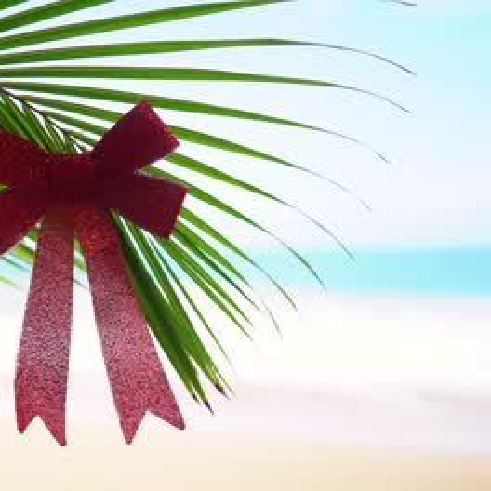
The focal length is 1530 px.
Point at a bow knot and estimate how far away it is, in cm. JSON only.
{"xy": [73, 179], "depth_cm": 82.5}
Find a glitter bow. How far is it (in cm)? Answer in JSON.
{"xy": [103, 255], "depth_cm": 82.8}
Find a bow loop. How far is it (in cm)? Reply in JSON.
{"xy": [132, 142], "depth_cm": 81.9}
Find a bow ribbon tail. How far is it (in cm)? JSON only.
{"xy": [123, 328], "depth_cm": 82.1}
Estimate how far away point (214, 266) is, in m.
1.009
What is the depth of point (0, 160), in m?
0.825
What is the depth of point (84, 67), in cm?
97.3
